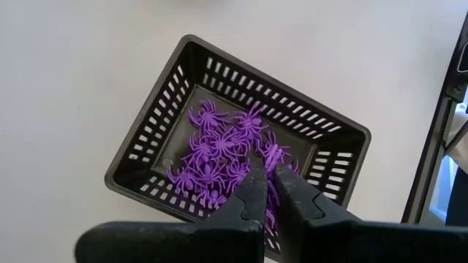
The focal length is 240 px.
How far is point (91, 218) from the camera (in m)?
0.191
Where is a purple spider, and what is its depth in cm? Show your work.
Position in the image: (208, 120)
Endpoints: (198, 127), (215, 110)
Size in pixels = √((215 - 198)² + (127 - 110)²) = 24 px
Actual size ≈ 2.2 cm
Depth = focal length · actual size / size in pixels = 240 · 2.2 / 24 = 22.0 cm
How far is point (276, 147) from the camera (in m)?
0.217
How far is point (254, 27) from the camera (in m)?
0.241
